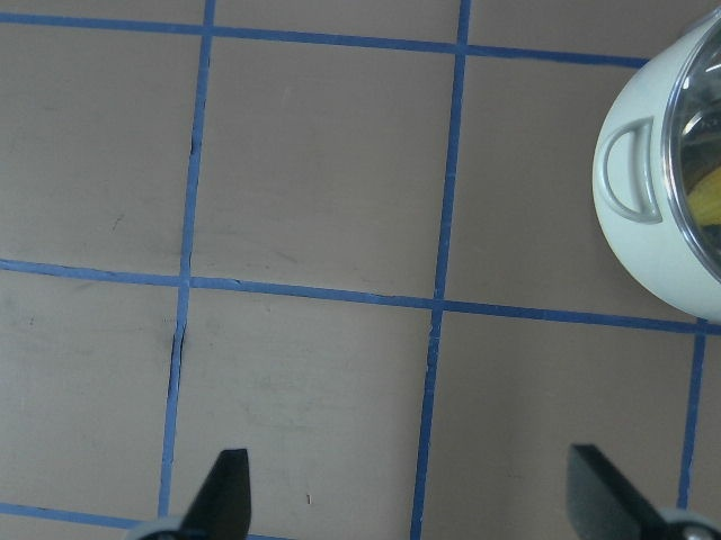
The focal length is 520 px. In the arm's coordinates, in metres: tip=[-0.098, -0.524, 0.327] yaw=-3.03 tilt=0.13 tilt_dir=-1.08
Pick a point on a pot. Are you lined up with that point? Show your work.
Pot: at (665, 213)
Spot straight below the gripper: (393, 337)
Gap right in the image ~ 0.181 m
Gap up in the image ~ 0.098 m
Image right, in the arm's axes = (cos(yaw), sin(yaw)) = (cos(-3.03), sin(-3.03)) = (-0.994, -0.111)
Image up, in the arm's axes = (-sin(yaw), cos(yaw)) = (0.111, -0.994)
Move = gap right * image right + gap up * image up = 0.181 * (-0.994, -0.111) + 0.098 * (0.111, -0.994) = (-0.169, -0.118) m
Goal = tip + move = (-0.098, -0.524) + (-0.169, -0.118) = (-0.267, -0.642) m
Length of the move = sqrt((-0.169)**2 + (-0.118)**2) = 0.206 m
Lined up (within 0.02 m)? 0.206 >= 0.02, so no
